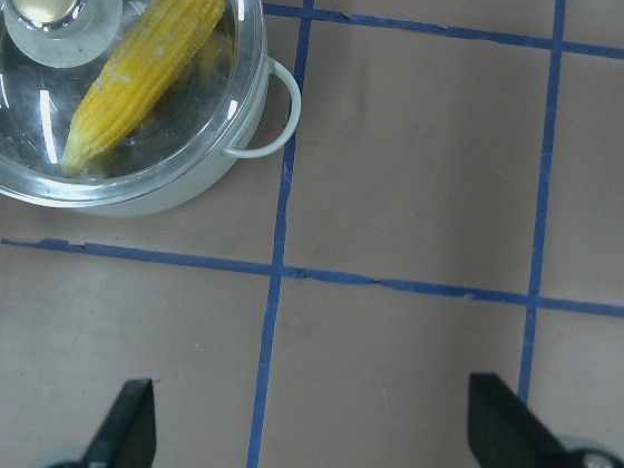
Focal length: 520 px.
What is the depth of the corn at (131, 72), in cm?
36.9
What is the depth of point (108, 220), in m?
0.468
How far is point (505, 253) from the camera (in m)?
0.473
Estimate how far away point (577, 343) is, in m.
0.471
